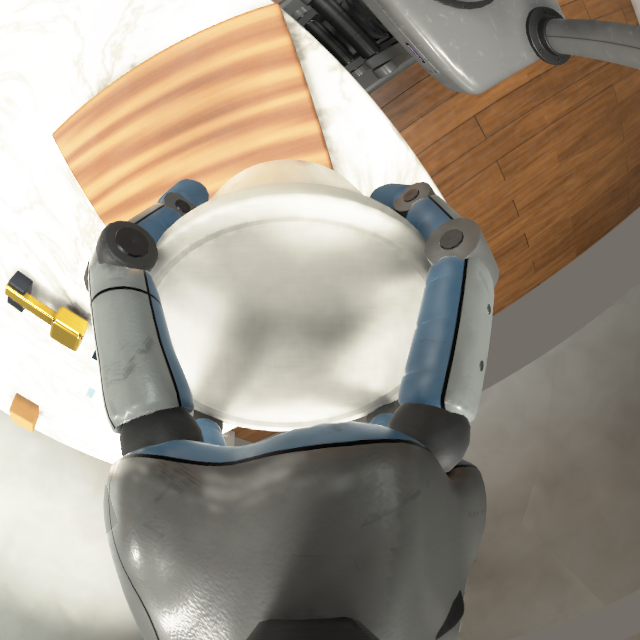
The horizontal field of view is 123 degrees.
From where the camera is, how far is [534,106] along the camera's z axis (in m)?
0.953

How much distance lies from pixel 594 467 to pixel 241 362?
322.0 cm

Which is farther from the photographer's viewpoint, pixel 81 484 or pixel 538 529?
pixel 538 529

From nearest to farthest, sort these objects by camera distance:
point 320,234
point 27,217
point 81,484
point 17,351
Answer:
point 320,234, point 27,217, point 17,351, point 81,484

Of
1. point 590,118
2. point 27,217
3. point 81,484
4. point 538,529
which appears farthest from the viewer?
point 538,529

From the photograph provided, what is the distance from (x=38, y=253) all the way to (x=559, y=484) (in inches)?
137.79

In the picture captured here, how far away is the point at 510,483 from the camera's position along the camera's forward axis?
7.141 feet

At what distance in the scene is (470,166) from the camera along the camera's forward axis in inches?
48.14

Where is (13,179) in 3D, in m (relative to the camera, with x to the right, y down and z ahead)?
(-0.531, -0.243, 0.278)

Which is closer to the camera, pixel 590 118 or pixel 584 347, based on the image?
pixel 590 118

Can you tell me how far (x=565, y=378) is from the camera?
2267mm

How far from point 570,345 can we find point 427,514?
351.5cm

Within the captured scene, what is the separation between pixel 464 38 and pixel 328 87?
0.608 feet

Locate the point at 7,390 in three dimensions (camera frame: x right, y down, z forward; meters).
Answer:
(-1.285, 0.290, 0.720)

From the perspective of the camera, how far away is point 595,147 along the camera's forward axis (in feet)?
3.432

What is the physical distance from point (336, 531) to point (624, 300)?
3835 mm

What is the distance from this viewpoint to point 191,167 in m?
0.337

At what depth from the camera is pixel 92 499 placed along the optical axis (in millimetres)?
1490

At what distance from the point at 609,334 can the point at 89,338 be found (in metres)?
3.832

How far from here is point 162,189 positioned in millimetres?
352

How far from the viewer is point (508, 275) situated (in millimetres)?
1750

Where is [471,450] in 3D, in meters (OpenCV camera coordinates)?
(1.586, 1.367, 2.653)
